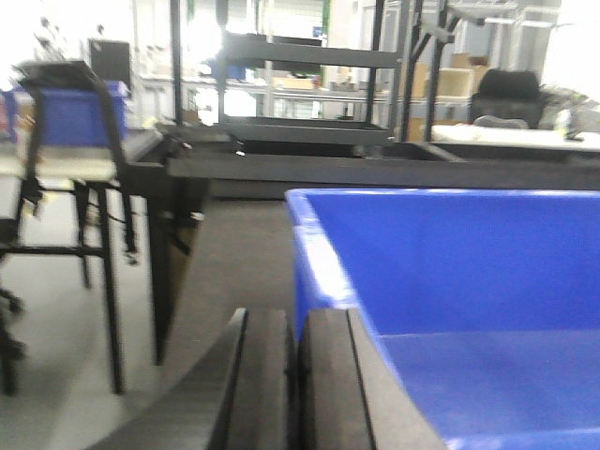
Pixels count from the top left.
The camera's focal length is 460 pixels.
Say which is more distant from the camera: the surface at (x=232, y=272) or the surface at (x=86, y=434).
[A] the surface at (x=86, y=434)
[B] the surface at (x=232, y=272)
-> [A]
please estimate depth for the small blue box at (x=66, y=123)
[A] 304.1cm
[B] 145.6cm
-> [B]
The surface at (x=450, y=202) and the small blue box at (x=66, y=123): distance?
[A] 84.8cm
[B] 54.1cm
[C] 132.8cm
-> [C]
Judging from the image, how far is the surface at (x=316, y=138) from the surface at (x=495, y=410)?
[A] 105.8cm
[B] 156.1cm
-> [B]
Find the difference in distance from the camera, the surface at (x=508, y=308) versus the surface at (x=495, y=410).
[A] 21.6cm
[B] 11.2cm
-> [B]
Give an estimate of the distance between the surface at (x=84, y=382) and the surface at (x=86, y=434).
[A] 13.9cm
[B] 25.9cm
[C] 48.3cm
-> [B]
